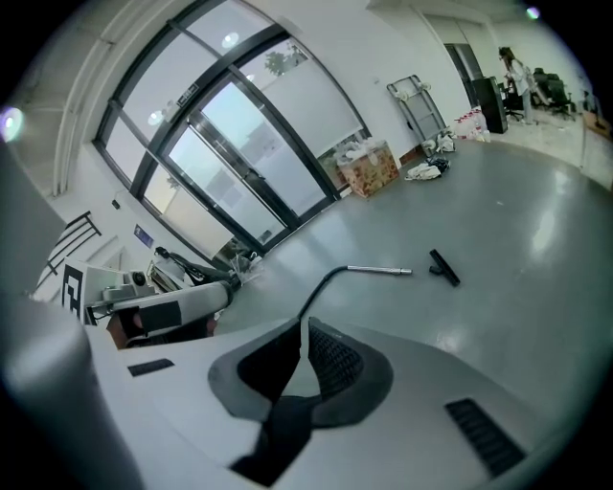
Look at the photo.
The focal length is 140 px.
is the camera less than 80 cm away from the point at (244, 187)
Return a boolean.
False
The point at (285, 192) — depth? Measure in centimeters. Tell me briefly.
Close to 208 cm.
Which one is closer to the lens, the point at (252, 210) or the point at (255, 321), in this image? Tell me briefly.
The point at (255, 321) sits closer.
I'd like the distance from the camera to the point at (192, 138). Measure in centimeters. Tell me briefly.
I'd say 142 cm.
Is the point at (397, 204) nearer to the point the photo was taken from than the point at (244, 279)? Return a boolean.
True
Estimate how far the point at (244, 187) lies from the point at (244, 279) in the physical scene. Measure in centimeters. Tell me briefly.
Estimated: 142 cm.
